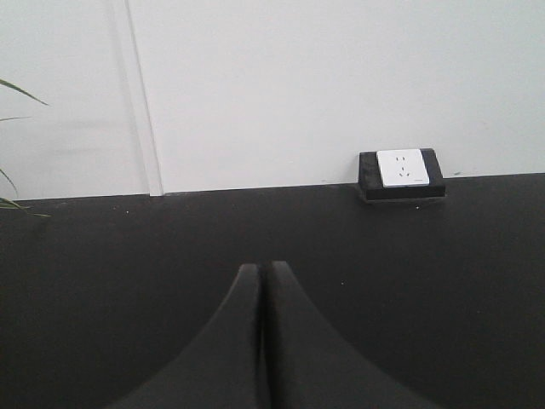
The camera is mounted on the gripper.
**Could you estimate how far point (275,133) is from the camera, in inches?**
Looks like 33.4 in.

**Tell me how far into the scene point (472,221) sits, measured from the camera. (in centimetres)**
Depth: 70.3 cm.

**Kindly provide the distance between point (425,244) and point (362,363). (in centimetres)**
62.5 cm or so.

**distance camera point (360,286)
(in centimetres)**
It's 56.4 cm away.

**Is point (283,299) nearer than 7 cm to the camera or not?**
nope

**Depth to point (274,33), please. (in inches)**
30.3 in, roughly.

